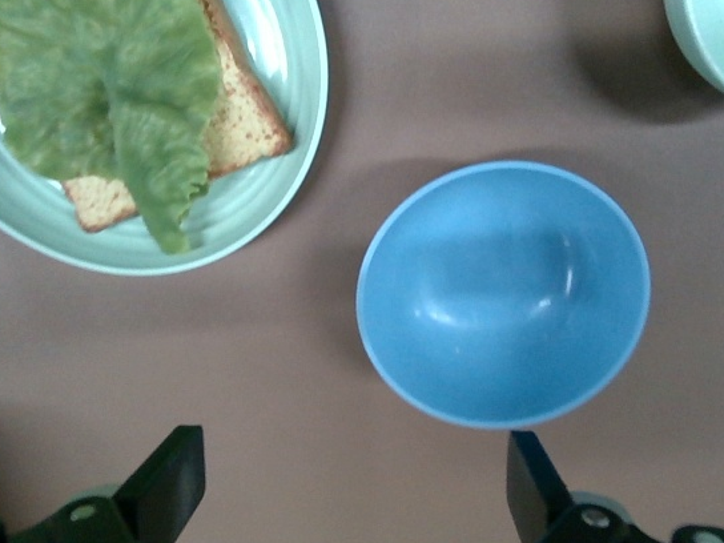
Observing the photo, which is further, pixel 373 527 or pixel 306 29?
pixel 373 527

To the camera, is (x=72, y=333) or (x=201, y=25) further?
(x=72, y=333)

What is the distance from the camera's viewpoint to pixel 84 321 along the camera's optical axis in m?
0.314

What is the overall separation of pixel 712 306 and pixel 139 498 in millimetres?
311

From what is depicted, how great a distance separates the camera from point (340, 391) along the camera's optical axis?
0.325 m

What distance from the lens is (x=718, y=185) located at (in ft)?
0.872

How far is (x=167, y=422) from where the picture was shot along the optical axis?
0.339 metres

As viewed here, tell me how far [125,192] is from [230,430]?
0.546 feet

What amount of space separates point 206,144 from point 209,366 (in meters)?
0.142

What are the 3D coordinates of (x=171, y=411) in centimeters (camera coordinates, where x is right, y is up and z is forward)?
(-12.1, -8.9, 33.5)

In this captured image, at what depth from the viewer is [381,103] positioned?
260 mm

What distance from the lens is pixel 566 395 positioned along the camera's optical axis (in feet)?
0.841

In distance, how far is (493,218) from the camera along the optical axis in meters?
0.271

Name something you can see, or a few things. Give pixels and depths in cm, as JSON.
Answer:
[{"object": "green plate", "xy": [298, 85], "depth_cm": 25.0}]

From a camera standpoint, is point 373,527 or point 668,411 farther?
point 373,527

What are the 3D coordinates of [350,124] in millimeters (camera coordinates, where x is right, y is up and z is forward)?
(-6, 76, 265)

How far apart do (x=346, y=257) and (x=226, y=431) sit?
144mm

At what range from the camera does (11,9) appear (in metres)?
0.222
